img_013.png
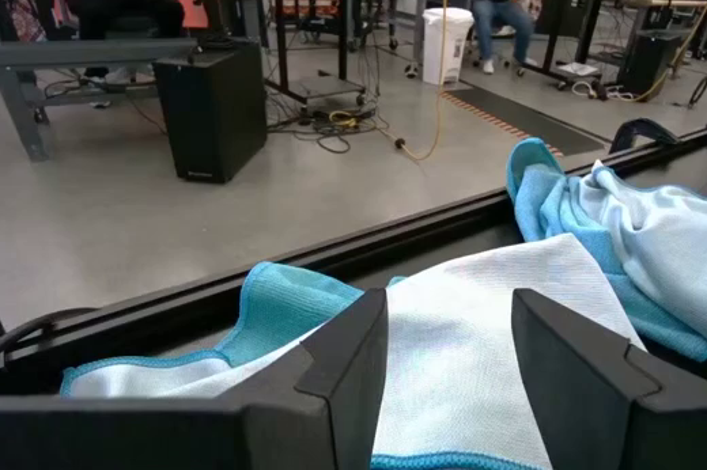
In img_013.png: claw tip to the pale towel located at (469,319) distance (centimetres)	10.5
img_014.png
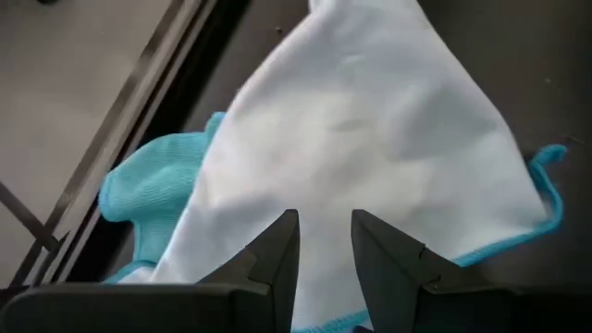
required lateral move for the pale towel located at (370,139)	right
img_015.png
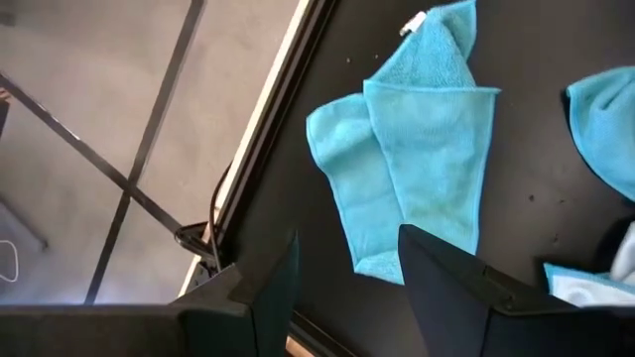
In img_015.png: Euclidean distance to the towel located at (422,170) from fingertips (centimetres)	24.2
